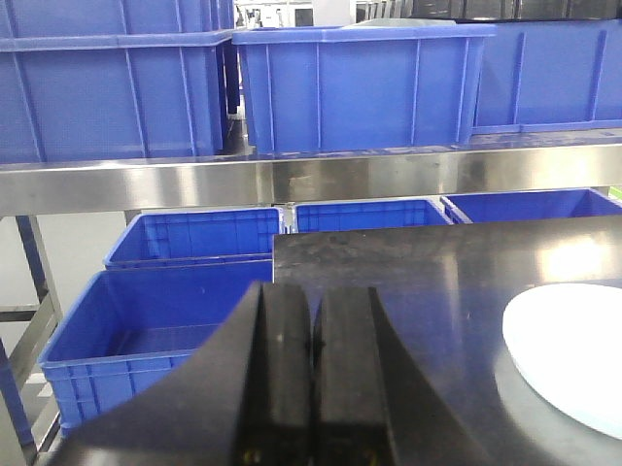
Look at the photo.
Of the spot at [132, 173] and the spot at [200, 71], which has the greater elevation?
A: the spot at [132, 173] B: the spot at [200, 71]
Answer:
B
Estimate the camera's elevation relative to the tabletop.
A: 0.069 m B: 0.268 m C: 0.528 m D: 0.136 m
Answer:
B
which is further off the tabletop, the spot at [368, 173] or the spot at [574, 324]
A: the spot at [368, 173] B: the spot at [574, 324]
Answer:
A
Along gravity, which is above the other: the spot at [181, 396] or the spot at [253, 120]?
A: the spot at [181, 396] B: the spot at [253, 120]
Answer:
A
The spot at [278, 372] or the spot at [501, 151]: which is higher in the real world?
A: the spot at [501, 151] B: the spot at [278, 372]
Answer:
B
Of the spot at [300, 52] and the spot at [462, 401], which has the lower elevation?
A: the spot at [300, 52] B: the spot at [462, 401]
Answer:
B
